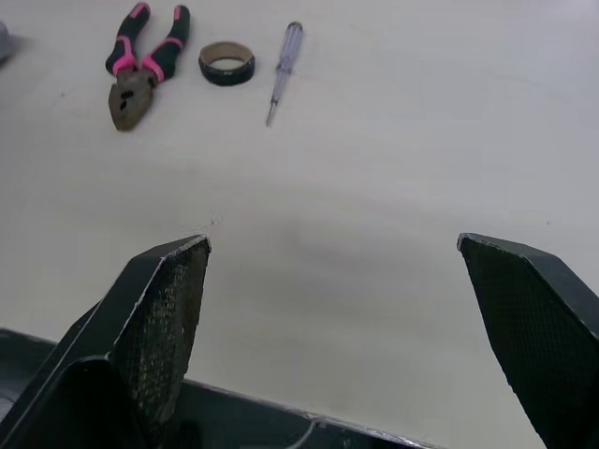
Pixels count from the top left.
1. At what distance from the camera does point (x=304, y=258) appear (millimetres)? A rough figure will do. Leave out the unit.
182
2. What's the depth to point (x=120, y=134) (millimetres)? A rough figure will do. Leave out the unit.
240
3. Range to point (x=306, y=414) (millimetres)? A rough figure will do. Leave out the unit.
146
